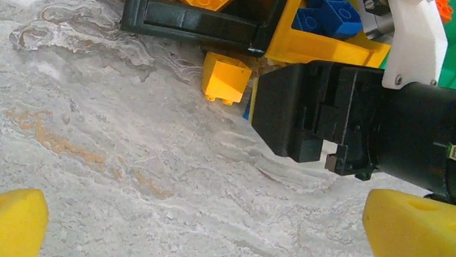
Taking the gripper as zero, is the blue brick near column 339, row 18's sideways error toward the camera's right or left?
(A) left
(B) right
(B) right

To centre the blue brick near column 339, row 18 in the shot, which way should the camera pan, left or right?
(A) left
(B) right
(B) right

